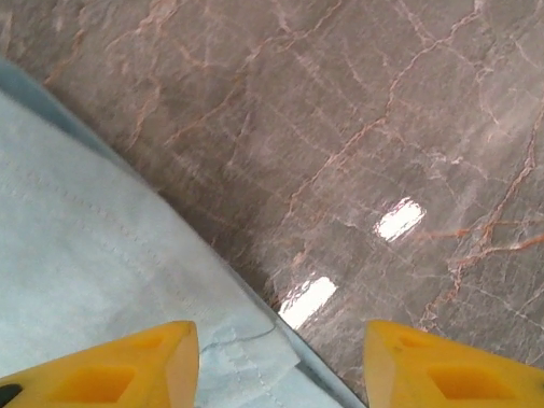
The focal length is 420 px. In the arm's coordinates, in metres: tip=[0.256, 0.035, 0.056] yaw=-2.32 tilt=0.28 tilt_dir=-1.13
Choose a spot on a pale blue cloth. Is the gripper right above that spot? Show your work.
Pale blue cloth: pixel (61, 256)
Where the gripper would land: (266, 263)
Offset right in the image: about -0.060 m
Offset up in the image: about 0.009 m
Image right, in the arm's axes = (cos(yaw), sin(yaw)) = (cos(-2.32), sin(-2.32)) = (-0.681, -0.732)
Image up, in the arm's axes = (-sin(yaw), cos(yaw)) = (0.732, -0.681)
Move = offset right * image right + offset up * image up = -0.060 * (-0.681, -0.732) + 0.009 * (0.732, -0.681) = (0.047, 0.038) m
Goal = tip + move = (0.256, 0.035) + (0.047, 0.038) = (0.303, 0.073) m
Length of the move = sqrt(0.047^2 + 0.038^2) = 0.060 m
Lined up (within 0.02 m)? 0.060 >= 0.02, so no
